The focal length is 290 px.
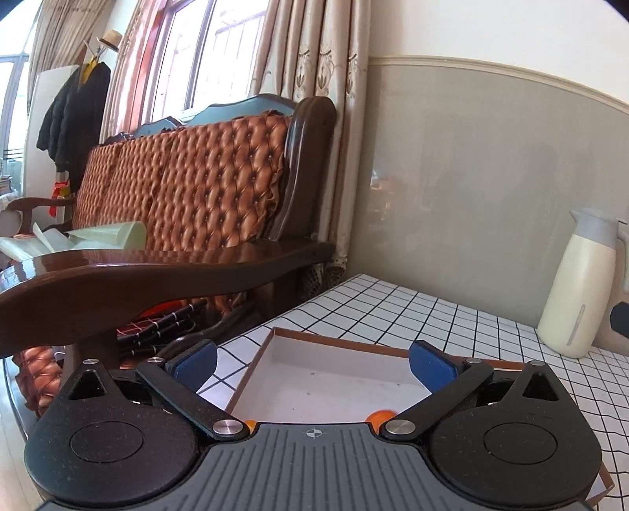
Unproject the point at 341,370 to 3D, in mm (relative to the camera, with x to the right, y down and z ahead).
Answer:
(31, 111, 319)

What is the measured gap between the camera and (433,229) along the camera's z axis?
2.073 ft

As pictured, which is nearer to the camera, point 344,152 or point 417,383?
point 417,383

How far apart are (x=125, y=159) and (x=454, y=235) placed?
1255 millimetres

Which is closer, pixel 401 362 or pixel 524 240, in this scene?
pixel 401 362

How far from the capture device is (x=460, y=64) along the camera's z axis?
50.2 cm

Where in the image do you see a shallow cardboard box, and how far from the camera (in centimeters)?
(334, 381), 30.8 centimeters

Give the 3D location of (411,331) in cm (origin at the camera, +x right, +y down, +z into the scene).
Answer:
(15.7, 9.7, 45.6)

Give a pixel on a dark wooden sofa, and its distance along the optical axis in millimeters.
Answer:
(189, 204), 711 millimeters

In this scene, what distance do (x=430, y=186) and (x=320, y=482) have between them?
672 mm

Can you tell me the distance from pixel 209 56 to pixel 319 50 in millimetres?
885

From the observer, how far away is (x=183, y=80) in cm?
132.1

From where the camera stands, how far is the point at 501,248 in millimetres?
552

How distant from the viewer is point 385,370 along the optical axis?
31.3 centimetres

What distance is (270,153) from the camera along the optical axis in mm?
601

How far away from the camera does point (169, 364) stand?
92mm

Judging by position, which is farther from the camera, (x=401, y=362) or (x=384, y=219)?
(x=384, y=219)

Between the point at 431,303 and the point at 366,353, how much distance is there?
1.079ft

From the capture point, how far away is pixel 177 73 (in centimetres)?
137.3
